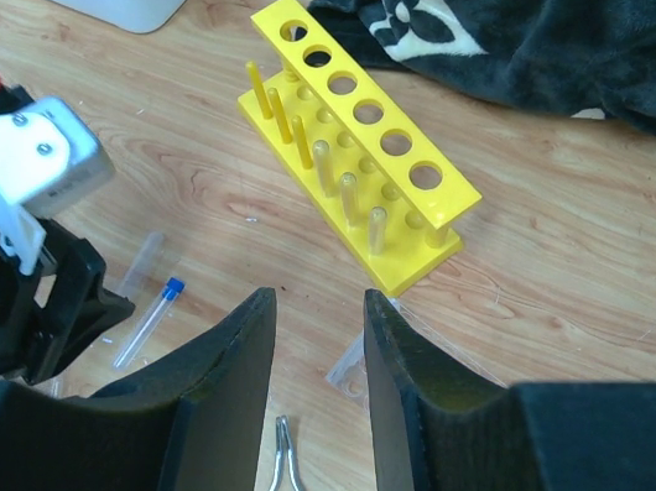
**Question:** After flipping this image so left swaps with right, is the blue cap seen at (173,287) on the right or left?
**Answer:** right

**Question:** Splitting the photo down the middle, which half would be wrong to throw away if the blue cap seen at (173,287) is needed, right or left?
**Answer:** left

